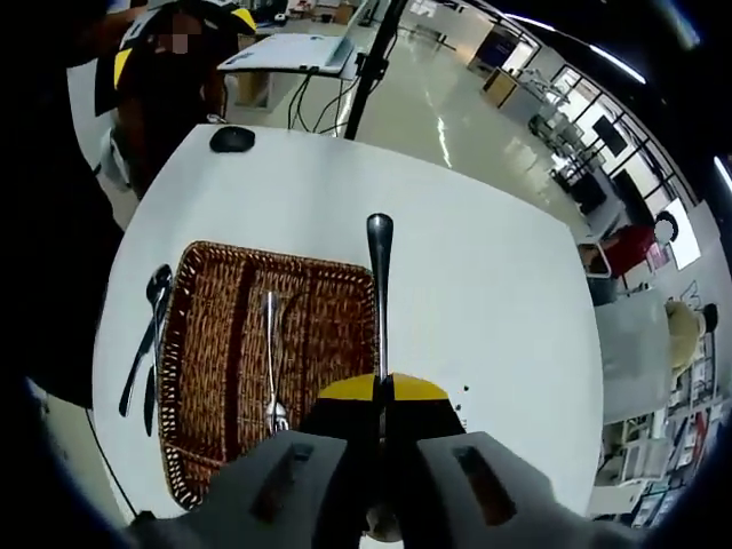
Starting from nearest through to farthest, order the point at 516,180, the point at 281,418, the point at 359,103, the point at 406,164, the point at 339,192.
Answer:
the point at 281,418 → the point at 339,192 → the point at 406,164 → the point at 359,103 → the point at 516,180

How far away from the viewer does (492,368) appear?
1.142ft

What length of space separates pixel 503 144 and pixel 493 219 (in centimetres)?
317.3

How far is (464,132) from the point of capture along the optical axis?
8.140ft

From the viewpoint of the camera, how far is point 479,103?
10.908ft

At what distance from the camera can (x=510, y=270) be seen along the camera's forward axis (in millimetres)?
454

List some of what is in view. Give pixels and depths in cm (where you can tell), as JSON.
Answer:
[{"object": "utensil", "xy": [379, 286], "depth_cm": 15.2}, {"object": "fork", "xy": [271, 312], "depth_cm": 28.0}, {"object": "loose utensils", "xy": [148, 337]}]

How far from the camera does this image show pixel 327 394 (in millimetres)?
90

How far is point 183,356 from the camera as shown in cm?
21.5

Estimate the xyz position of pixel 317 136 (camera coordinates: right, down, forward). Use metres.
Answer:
(-0.131, -0.283, 0.452)

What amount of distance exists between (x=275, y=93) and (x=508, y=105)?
411.2 centimetres

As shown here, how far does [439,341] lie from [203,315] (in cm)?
33.7

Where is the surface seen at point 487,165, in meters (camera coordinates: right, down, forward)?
(1.206, -1.135, 2.298)

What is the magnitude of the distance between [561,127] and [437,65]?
9.862 ft

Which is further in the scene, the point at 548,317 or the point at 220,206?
the point at 548,317

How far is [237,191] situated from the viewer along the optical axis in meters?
0.343

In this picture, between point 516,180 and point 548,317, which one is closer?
point 548,317

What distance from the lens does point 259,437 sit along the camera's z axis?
208 millimetres
